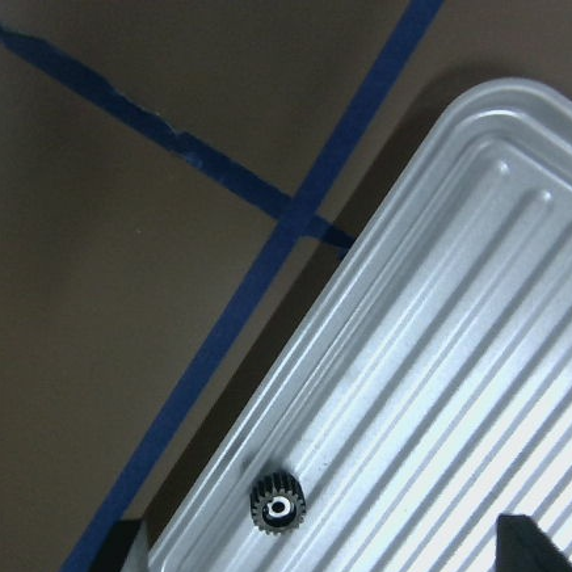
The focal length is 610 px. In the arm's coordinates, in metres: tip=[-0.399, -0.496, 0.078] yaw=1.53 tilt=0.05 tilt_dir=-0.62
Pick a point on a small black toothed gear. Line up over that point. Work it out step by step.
Small black toothed gear: pixel (277, 497)
Going straight down, the gripper lands at: (310, 434)
Error right in the image ≈ -0.013 m
Error up in the image ≈ -0.023 m
Image right, in the arm's axes = (cos(yaw), sin(yaw)) = (cos(1.53), sin(1.53)) = (0.041, 0.999)
Image up, in the arm's axes = (-sin(yaw), cos(yaw)) = (-0.999, 0.041)
Move = error right × image right + error up × image up = -0.013 × (0.041, 0.999) + (-0.023) × (-0.999, 0.041) = (0.022, -0.014) m
New position = tip + move = (-0.399, -0.496) + (0.022, -0.014) = (-0.377, -0.510) m
Length of the move = √(0.022² + (-0.014)²) = 0.026 m
Lined up to begin with (within 0.02 m)? 0.026 ≥ 0.02, so no
